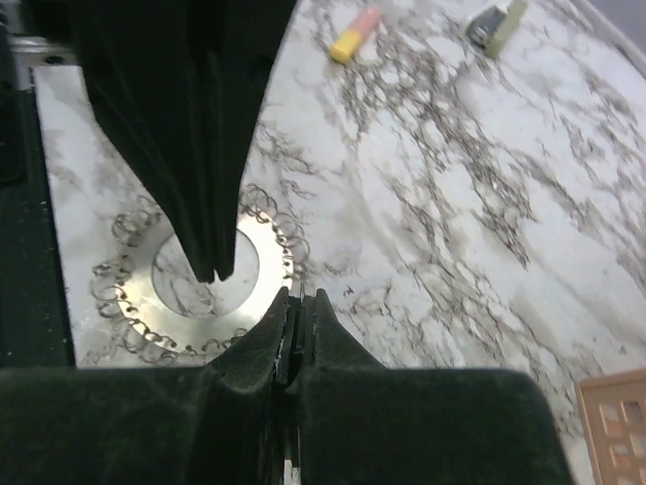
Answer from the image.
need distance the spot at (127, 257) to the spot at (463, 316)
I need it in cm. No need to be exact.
28 cm
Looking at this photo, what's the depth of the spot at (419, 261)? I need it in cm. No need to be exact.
36 cm
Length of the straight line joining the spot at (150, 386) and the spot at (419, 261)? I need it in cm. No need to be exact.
34 cm
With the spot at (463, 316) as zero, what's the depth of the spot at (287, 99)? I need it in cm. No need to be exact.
9 cm
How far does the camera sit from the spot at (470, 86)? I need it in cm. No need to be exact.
47 cm
